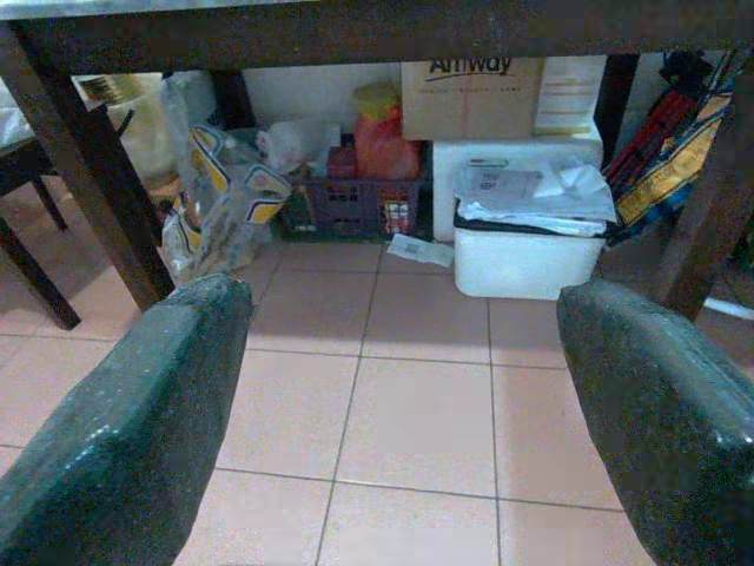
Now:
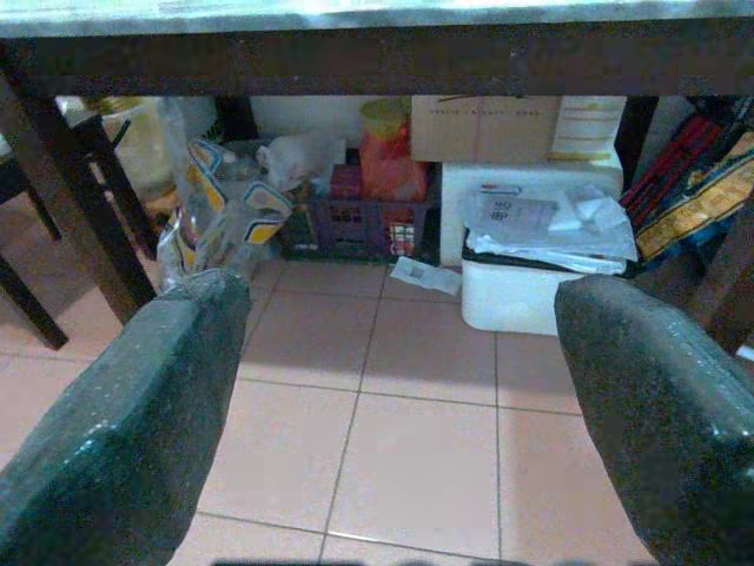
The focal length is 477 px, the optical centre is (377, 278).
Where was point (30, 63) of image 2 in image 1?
[51, 43]
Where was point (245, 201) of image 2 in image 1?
[246, 183]
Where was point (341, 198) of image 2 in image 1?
[337, 178]
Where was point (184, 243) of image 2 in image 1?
[188, 226]
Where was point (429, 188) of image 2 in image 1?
[421, 166]
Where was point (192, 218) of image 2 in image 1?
[196, 202]
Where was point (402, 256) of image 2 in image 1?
[397, 233]
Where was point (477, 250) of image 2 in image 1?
[468, 217]
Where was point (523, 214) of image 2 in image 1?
[510, 183]
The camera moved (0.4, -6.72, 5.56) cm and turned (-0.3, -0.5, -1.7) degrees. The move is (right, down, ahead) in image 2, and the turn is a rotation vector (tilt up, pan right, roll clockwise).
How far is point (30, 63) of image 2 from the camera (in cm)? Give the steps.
Same point in image 1: (51, 43)
Lens distortion: small
With the camera's turn undone = (51, 43) rotated by (0.3, 0.5, 1.7) degrees = (63, 32)
Parallax in x = 63 − 30 = 33 px
Pixels from centre = 63 − 377 = -314 px
Depth = (focal length × move right − pixels from centre × move ahead) / parallax = (477 × 0.4 − (-314) × 5.56) / 33 = (190.8 − (-1745.84)) / 33 = 1936.64 / 33 = 58.7 cm
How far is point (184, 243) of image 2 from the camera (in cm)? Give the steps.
Same point in image 1: (188, 226)
Lens distortion: small
With the camera's turn undone = (188, 226) rotated by (0.3, 0.5, 1.7) degrees = (194, 218)
Parallax in y = 218 − 243 = -25 px
Pixels from centre = 218 − 278 = -60 px
Depth = (focal length × move down − pixels from centre × move ahead) / parallax = (477 × (-6.72) − (-60) × 5.56) / (-25) = (-3205.44 − (-333.6)) / (-25) = -2871.84 / (-25) = 114.9 cm
